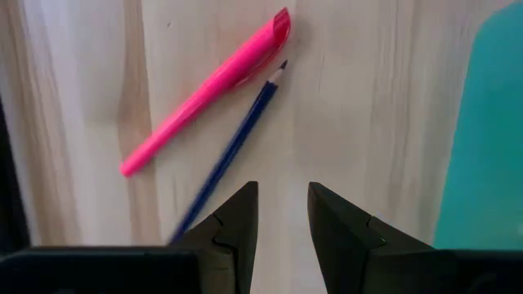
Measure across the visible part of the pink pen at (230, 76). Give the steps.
Physical span ~ 13.6 cm
Edge pixels: (125, 175), (289, 21)
Span in pixels = sqrt((289 - 125)**2 + (175 - 21)**2) = 225 px
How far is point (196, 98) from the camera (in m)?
0.156
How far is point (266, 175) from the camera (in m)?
0.167
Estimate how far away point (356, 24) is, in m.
0.147
